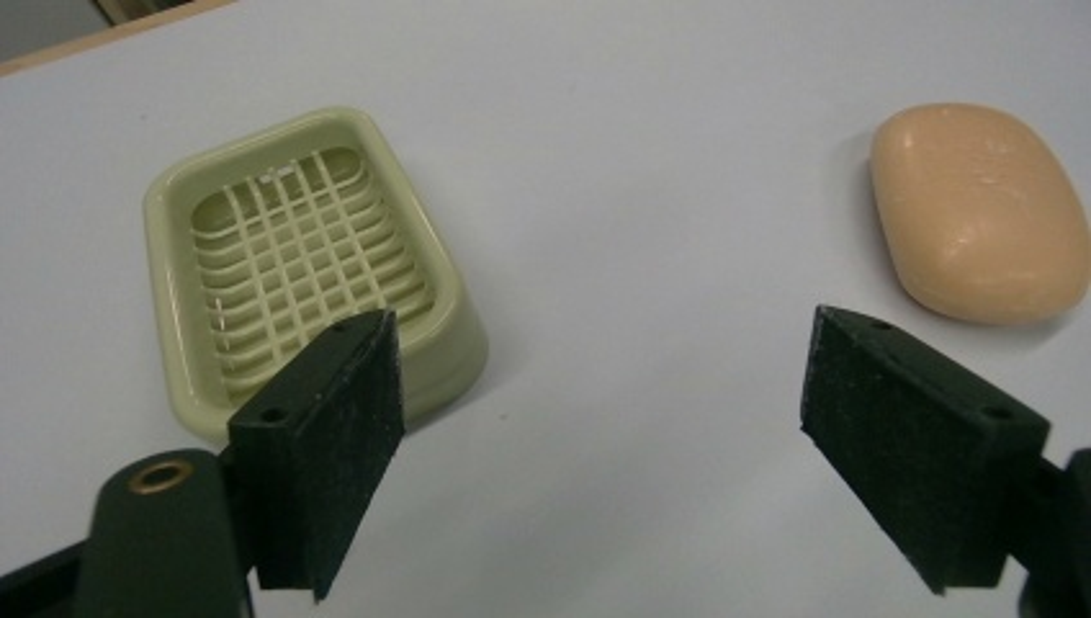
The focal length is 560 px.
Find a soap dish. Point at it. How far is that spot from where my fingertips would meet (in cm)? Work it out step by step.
Where the fingertips would meet: pixel (596, 341), depth ≈ 11.2 cm
Soap dish: pixel (294, 240), depth ≈ 19.5 cm
Ahead = object depth − fingertip depth = 19.5 − 11.2 = 8.3 cm
Right of the fingertips ≈ -9.8 cm
Down from the fingertips ≈ -3.0 cm
Straight-line distance = √(ahead² + right² + down²) = √(8.3² + (-9.8)² + (-3.0)²) = 13.2 cm
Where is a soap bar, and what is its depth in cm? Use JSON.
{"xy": [984, 217], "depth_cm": 16.9}
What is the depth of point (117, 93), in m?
0.29
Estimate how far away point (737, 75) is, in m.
0.25
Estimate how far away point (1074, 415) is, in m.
0.15
